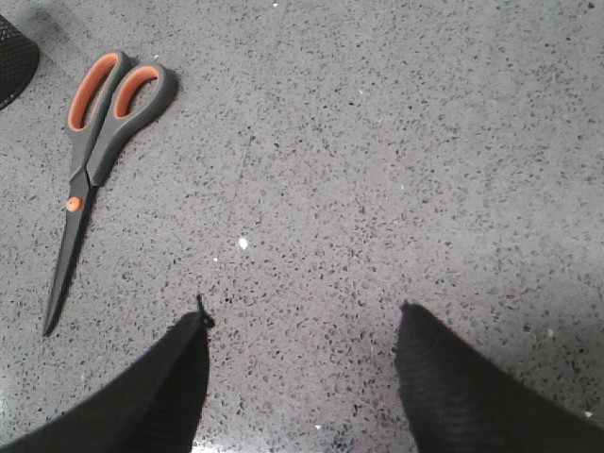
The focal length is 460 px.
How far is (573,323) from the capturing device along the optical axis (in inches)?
7.53

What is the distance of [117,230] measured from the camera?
11.28 inches

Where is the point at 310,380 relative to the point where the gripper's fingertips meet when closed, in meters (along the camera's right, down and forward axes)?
(0.001, 0.044, 0.097)

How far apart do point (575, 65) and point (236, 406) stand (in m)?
0.239

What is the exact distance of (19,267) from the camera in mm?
298

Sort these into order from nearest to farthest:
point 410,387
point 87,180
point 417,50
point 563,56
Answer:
point 410,387 < point 563,56 < point 417,50 < point 87,180

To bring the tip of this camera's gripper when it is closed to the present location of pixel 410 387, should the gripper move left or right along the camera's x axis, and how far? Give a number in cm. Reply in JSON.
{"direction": "right", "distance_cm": 2.3}

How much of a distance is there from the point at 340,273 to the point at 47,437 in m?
0.173

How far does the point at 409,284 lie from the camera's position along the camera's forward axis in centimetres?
21.8

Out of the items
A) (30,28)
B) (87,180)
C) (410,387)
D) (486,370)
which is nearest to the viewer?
(486,370)

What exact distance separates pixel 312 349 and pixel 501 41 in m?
0.195

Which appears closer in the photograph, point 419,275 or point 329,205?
point 419,275

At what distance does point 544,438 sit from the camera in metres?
0.063

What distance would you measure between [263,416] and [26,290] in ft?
0.579

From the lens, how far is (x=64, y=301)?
276 millimetres

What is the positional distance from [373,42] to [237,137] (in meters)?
0.102

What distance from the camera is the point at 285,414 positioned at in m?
0.211

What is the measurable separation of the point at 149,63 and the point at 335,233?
187 mm

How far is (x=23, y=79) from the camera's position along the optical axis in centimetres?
37.4

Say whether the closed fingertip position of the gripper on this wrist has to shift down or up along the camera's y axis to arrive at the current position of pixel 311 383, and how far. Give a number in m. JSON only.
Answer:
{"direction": "down", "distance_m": 0.045}

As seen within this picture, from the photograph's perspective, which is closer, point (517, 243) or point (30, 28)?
point (517, 243)

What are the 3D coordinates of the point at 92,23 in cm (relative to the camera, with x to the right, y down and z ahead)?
(-17.6, -16.0, 38.7)

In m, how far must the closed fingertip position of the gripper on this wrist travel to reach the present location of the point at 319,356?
0.106

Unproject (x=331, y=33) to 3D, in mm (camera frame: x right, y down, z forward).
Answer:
(17, -118, 300)

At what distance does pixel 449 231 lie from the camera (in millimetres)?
223

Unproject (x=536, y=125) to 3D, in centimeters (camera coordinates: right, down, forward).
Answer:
(11.5, -4.6, 23.1)

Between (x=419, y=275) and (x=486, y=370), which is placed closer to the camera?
(x=486, y=370)
